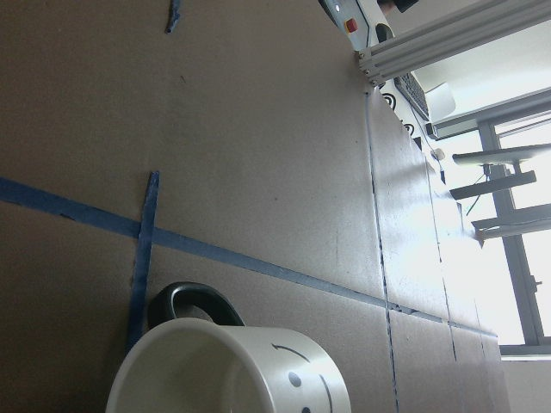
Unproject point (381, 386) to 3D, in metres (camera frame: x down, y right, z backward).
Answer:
(0.210, 0.125, -0.470)

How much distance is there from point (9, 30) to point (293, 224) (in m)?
0.25

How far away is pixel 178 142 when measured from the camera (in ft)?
0.88

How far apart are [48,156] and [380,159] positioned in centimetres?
53.6

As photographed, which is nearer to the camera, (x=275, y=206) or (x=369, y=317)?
(x=275, y=206)

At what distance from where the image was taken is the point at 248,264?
30.4 cm

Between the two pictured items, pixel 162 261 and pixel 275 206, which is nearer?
pixel 162 261

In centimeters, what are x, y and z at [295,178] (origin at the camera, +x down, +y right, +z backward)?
(-2.9, 2.0, -39.6)

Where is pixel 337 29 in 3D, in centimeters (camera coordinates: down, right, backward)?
(-26.7, 9.2, -59.6)

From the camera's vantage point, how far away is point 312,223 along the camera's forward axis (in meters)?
0.41

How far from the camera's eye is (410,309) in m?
0.62

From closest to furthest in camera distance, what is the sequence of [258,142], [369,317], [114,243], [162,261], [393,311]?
1. [114,243]
2. [162,261]
3. [258,142]
4. [369,317]
5. [393,311]

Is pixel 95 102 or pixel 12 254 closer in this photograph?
pixel 12 254

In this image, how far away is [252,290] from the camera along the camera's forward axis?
30.2 centimetres

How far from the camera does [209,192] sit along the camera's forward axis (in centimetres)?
28.4

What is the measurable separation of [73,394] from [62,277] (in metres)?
0.05

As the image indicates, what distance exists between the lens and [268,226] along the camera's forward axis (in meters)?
0.34

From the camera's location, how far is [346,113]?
0.56 m

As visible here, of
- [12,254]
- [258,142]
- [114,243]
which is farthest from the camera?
[258,142]

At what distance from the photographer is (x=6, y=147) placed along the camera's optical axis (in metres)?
0.18

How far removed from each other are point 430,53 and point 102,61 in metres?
0.54

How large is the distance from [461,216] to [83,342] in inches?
48.54

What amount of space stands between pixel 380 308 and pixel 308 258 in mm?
187
